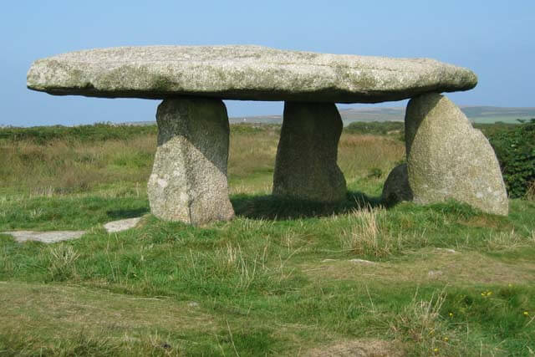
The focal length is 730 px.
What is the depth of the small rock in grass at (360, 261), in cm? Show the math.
Edges: (349, 260), (375, 262)
Actual size ≈ 29.2 cm
Apparent size = √((375 - 349)² + (262 - 260)²) = 26 px
Distance = focal length × actual size / apparent size = 730 × 29.2 / 26 = 819.8 cm
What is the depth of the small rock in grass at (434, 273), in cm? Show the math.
Edges: (427, 273), (442, 273)
Actual size ≈ 16.2 cm
Apparent size = 442 - 427 = 15 px
Distance = focal length × actual size / apparent size = 730 × 16.2 / 15 = 788.4 cm
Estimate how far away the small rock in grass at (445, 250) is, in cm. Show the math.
Edges: (436, 248), (457, 251)
Actual size ≈ 25.9 cm
Apparent size = √((457 - 436)² + (251 - 248)²) = 21 px
Distance = focal length × actual size / apparent size = 730 × 25.9 / 21 = 900.3 cm
